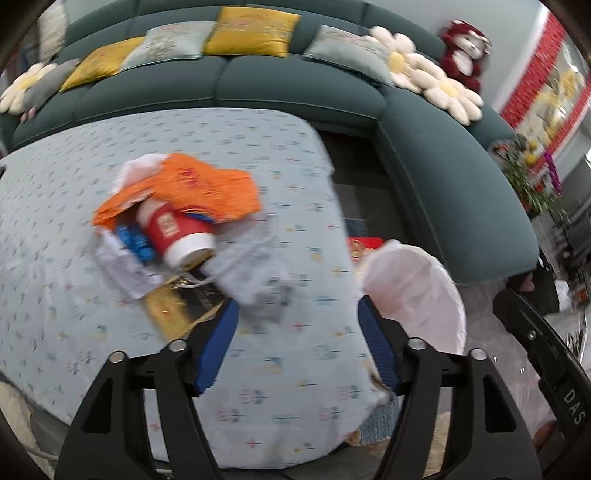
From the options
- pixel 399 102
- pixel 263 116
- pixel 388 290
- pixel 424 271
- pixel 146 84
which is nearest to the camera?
pixel 424 271

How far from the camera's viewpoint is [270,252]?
0.26 metres

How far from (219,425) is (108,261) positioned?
0.21 metres

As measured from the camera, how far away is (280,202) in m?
0.30

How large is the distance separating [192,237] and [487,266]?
2.222 ft

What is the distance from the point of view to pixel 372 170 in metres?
1.11

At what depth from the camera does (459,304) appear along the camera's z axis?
32.6cm

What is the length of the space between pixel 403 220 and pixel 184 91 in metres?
1.07

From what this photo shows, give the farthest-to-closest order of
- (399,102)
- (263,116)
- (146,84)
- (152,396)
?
(399,102), (146,84), (263,116), (152,396)

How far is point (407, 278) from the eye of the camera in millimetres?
409

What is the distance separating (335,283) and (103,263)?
279 millimetres

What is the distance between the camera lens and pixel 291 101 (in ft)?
2.45

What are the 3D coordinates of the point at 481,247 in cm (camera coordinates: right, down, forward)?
(49.2, 2.0, 45.8)

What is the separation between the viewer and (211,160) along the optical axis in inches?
12.56

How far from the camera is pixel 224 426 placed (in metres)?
0.15

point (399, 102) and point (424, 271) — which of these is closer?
point (424, 271)

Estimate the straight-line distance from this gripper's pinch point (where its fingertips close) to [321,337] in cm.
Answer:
11.3

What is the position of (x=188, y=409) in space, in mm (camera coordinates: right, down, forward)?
(-30, 48, 45)

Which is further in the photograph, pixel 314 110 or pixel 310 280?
pixel 314 110

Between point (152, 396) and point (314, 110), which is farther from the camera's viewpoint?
point (314, 110)

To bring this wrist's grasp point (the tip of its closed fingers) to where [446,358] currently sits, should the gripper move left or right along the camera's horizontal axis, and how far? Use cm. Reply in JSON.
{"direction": "right", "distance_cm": 5.9}

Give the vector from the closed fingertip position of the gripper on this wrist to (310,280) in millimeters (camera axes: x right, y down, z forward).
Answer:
(16, 10, 119)

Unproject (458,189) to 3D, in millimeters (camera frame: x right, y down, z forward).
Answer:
(475, -146, 531)

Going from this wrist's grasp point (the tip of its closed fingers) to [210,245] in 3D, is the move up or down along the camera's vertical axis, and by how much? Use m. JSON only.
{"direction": "up", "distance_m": 0.029}

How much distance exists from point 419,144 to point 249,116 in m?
0.57

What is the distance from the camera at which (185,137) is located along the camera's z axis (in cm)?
34.0

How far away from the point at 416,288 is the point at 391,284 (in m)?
0.06
